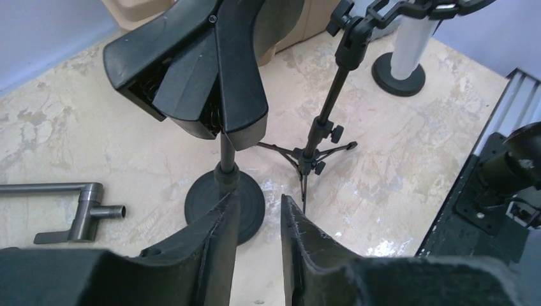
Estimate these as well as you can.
Which is nearer to the camera, would you say: the surface at x=328, y=109 or the surface at x=56, y=240?
the surface at x=328, y=109
Length of the straight line joining the surface at x=276, y=276 and the surface at x=120, y=116?
0.376 meters
Based on this photo, what's the distance between the surface at x=328, y=109 and the surface at x=355, y=14?
0.102 meters
Which is nearer to the camera, would you say: the surface at x=276, y=276 or the surface at x=120, y=116?
the surface at x=276, y=276
Farther one, the surface at x=355, y=14 or the surface at x=64, y=99?
the surface at x=64, y=99
Tell me how far into the scene the surface at x=170, y=172 sits, measured from the camera.
0.441 meters
Please determine how far apart the surface at x=64, y=99 and the surface at x=56, y=240 are.
0.255 meters
